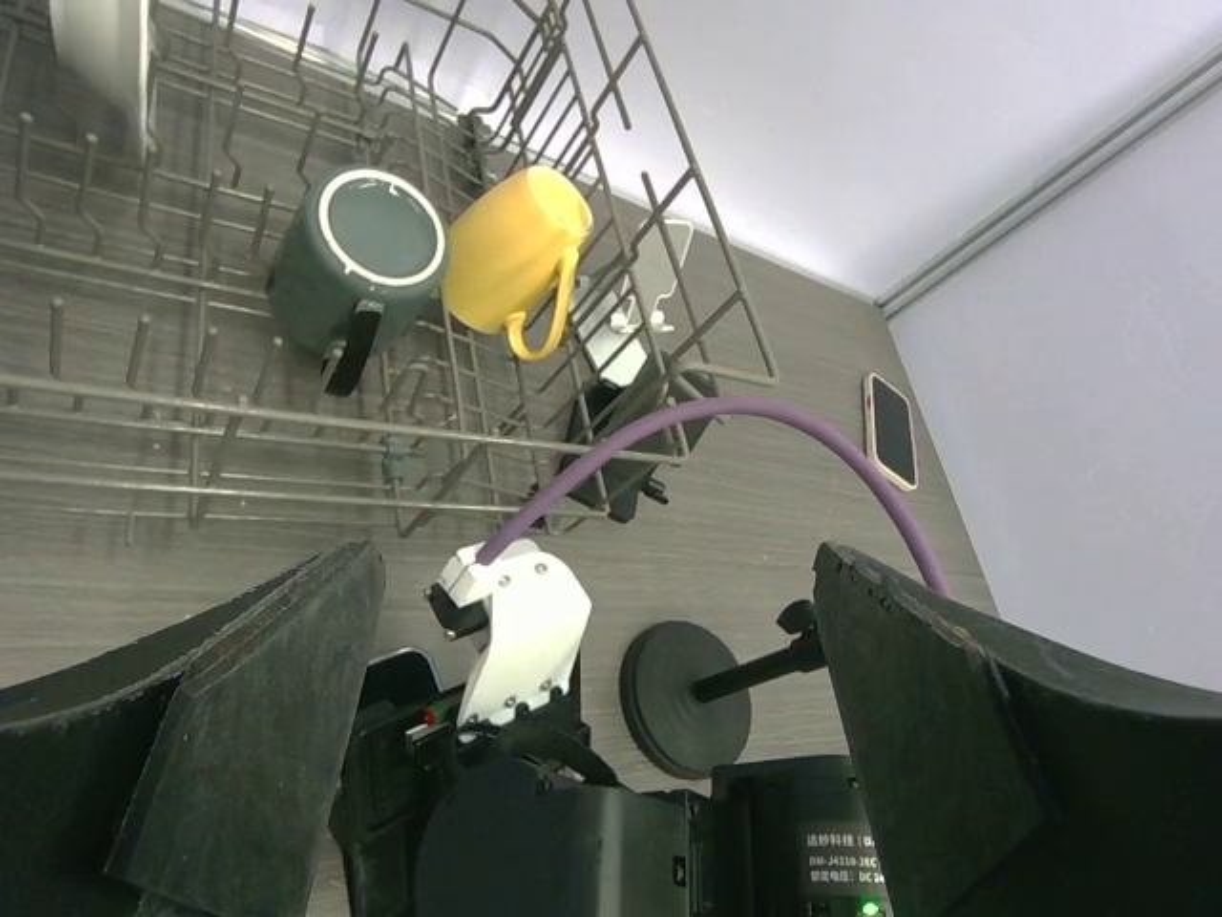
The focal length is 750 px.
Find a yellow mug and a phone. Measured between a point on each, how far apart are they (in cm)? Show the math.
Yellow mug: pixel (516, 243), depth ≈ 48.0 cm
Phone: pixel (888, 411), depth ≈ 91.6 cm
Difference in the image plane ≈ 40.7 cm
Depth difference = 91.6 - 48.0 = 43.6 cm
Distance = √(difference in the image plane² + depth difference²) = √(40.7² + 43.6²) = 59.6 cm
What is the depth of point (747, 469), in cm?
71.5
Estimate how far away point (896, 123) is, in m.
0.821
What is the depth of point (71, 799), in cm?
6.2
